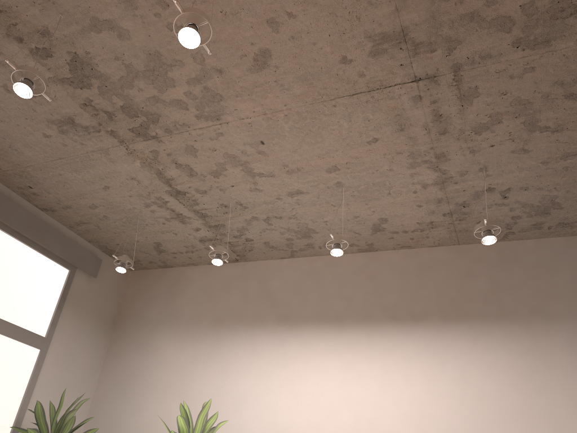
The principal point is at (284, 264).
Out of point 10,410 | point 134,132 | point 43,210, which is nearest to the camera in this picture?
point 134,132

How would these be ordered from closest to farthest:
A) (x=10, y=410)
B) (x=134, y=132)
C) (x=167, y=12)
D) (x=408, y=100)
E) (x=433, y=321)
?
1. (x=167, y=12)
2. (x=408, y=100)
3. (x=134, y=132)
4. (x=433, y=321)
5. (x=10, y=410)

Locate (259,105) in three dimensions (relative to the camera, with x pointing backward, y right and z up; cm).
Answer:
(-257, -13, 82)

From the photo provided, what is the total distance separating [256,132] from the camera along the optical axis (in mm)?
2759

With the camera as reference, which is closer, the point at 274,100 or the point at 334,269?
the point at 274,100

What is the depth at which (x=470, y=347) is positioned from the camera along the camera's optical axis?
3185 millimetres

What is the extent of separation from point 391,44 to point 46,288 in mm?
3167

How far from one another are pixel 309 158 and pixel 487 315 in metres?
1.55

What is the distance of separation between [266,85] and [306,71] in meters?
0.22

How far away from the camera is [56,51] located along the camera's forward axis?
2.43 m

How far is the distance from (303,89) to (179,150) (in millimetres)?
940

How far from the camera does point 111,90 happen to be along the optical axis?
2.62m

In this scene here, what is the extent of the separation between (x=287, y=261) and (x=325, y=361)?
0.94 metres

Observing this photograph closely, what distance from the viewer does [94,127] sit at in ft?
9.57

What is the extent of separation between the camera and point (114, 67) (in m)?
2.47

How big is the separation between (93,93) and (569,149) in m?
2.50

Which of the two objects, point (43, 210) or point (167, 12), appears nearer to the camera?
point (167, 12)

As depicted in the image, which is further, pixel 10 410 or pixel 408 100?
pixel 10 410

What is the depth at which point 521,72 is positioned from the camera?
2166mm

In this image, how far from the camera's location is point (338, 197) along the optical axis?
10.5 ft

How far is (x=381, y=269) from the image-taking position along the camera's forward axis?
3702 millimetres

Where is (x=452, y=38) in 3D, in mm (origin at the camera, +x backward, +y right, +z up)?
(-2064, 695, 938)

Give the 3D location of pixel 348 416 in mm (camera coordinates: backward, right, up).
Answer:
(-3303, 422, -1009)
